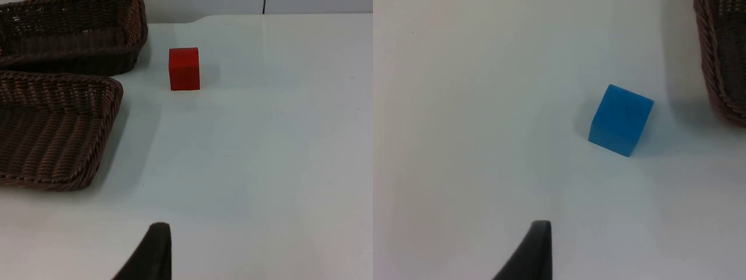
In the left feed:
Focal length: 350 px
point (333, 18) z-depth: 0.701 m.
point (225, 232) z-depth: 0.424 m.
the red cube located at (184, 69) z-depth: 0.557 m.
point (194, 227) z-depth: 0.430 m.
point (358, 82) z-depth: 0.581 m.
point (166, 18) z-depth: 0.746 m.
